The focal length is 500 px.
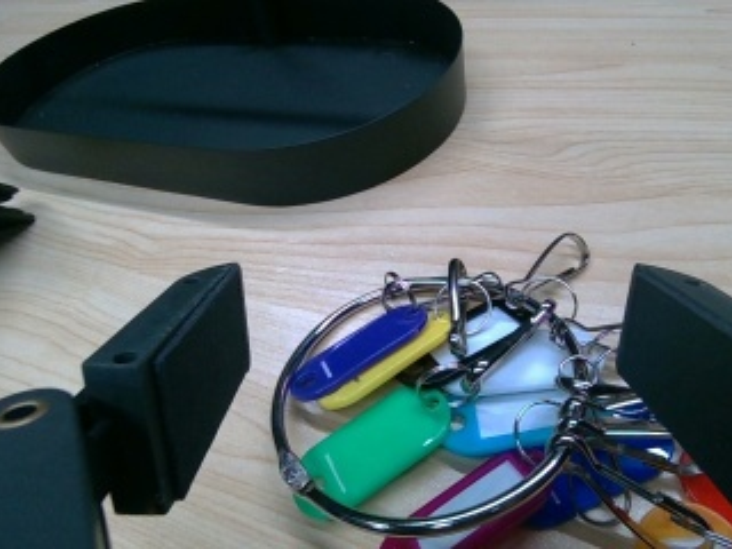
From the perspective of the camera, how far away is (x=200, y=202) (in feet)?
0.77

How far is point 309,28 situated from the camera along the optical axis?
31.9 centimetres

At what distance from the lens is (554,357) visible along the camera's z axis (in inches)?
5.35

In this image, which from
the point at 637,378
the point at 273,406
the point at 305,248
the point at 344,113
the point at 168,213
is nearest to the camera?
the point at 637,378

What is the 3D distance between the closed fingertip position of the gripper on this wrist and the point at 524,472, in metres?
0.05

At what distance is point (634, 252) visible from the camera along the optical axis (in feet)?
0.54

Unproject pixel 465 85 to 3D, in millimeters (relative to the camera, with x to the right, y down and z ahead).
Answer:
(48, -91, 237)

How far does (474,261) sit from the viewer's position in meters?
0.18

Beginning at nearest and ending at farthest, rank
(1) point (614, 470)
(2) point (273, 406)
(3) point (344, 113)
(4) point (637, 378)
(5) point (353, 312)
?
(4) point (637, 378)
(1) point (614, 470)
(2) point (273, 406)
(5) point (353, 312)
(3) point (344, 113)

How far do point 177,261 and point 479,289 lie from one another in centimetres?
12.6

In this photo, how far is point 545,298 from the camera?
6.32 inches

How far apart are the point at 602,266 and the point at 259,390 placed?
0.12m

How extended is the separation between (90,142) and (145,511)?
0.719ft

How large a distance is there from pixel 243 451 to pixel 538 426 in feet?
0.28

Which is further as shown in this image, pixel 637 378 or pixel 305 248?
pixel 305 248

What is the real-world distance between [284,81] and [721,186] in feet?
0.76

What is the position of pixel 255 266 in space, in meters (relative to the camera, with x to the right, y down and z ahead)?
(-0.043, -0.003, 0.198)

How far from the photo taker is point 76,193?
25.9 centimetres

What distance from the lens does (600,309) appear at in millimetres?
154

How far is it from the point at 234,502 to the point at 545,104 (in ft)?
0.69

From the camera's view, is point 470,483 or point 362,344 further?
point 362,344

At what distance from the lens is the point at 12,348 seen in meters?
0.20

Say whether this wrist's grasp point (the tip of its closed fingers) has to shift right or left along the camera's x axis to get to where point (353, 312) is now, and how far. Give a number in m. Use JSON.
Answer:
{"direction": "left", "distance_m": 0.019}

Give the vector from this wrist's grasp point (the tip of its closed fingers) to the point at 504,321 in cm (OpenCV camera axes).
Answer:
(2.6, 0.7, 3.5)

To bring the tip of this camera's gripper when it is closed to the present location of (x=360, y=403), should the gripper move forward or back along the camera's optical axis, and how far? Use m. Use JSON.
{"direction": "forward", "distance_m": 0.036}

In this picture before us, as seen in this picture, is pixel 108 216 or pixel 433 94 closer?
pixel 433 94

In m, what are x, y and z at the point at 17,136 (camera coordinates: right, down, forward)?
(-0.178, -0.071, 0.262)
